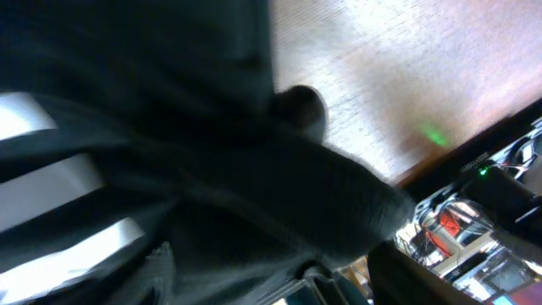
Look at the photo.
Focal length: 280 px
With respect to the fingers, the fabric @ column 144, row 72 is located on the left.
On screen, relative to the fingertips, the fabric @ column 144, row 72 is higher.
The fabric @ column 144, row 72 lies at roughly 12.3cm from the camera.
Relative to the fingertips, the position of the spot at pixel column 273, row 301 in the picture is lower.
